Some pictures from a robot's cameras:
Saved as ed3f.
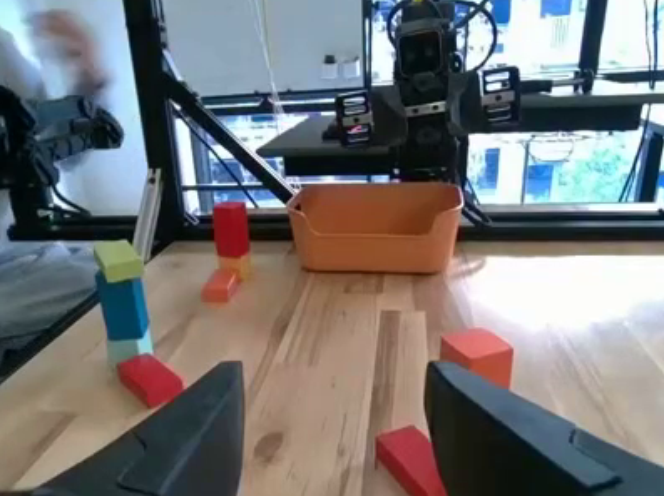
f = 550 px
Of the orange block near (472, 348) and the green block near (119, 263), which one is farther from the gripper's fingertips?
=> green block
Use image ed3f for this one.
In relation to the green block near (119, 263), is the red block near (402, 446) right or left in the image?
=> right
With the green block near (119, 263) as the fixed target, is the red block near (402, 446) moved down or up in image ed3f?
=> up
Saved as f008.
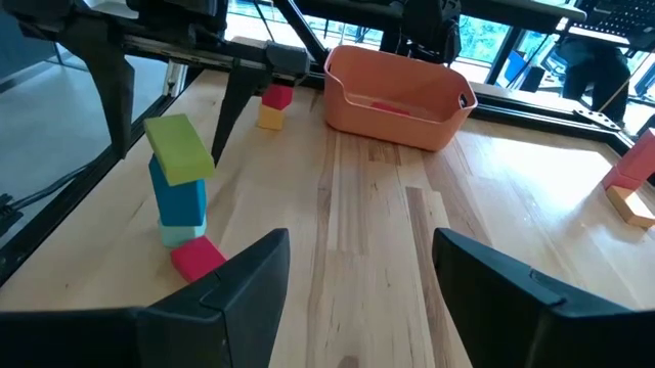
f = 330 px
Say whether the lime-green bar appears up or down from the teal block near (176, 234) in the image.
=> up
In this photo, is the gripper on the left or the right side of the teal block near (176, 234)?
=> right
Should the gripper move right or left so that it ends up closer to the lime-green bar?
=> left
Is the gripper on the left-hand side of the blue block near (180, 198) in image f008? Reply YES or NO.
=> NO
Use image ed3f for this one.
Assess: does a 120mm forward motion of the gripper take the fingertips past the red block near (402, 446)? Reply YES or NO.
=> NO
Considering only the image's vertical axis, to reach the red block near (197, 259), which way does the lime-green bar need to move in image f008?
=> down
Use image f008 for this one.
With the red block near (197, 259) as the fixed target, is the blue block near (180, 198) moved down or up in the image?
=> down
